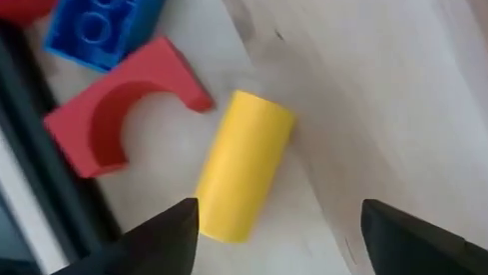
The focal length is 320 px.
1. In the picture, if the yellow cylinder block at (252, 136) slid a little to the left, would the sideways gap between the yellow cylinder block at (252, 136) and the blue block at (111, 4) widen?
(A) yes
(B) no
(B)
2. From the camera's view, which side of the yellow cylinder block at (252, 136) should you push, right or left, to slide it away from the blue block at (111, 4)?
(A) right
(B) left
(B)
